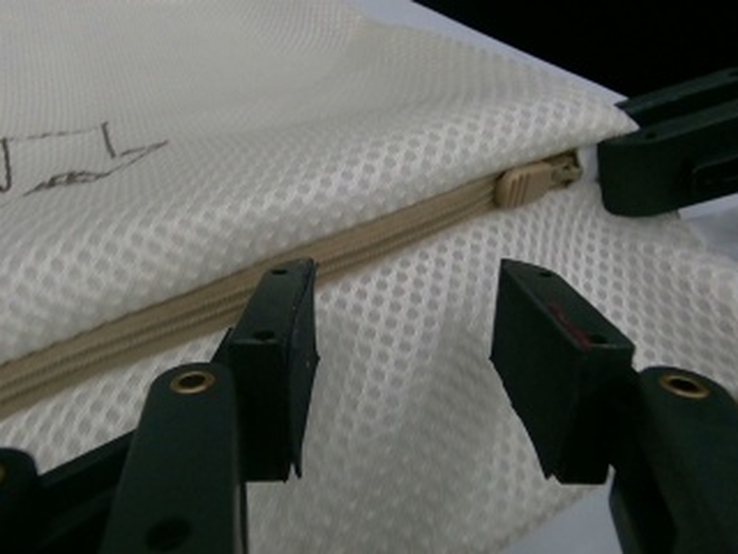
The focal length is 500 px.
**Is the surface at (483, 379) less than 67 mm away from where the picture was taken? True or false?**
false

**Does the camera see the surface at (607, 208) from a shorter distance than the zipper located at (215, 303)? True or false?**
false

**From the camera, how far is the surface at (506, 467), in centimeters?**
about 12 cm

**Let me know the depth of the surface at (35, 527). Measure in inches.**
about 2 in

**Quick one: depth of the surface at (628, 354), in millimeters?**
about 70 mm

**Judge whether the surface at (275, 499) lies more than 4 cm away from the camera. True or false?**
true

